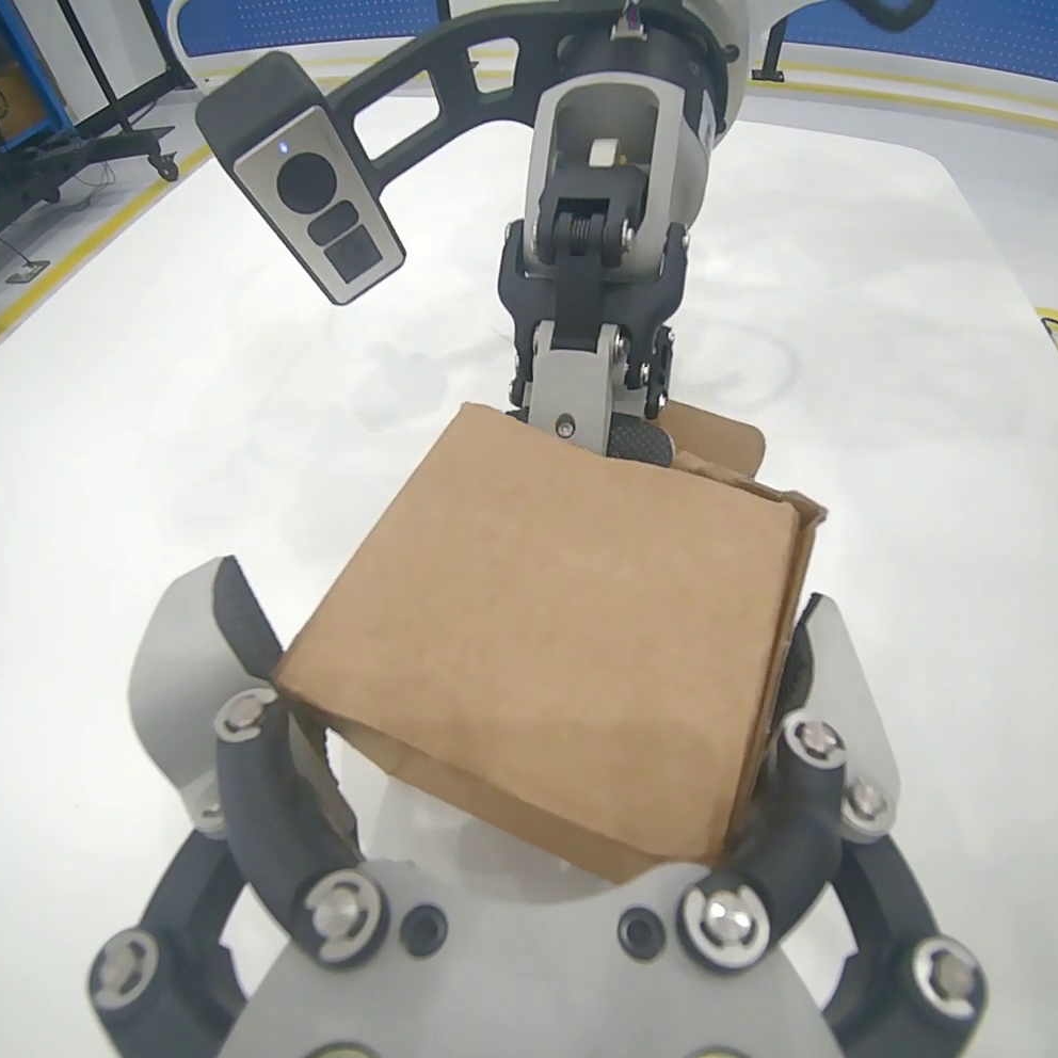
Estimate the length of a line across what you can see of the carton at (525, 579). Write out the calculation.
Physical size ≈ 8.6 cm
Edges: (385, 511), (777, 703)
Apparent size = √((777 - 385)² + (703 - 511)²) = 436 px
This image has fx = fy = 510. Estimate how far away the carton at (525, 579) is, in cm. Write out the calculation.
Distance from the camera = focal length × physical size / apparent size = 510 × 8.6 / 436 = 10.1 cm
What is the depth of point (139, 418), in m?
0.237
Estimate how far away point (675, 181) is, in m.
0.138
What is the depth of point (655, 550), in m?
0.103
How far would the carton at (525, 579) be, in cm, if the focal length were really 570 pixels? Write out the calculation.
Distance from the camera = focal length × physical size / apparent size = 570 × 8.6 / 436 = 11.2 cm
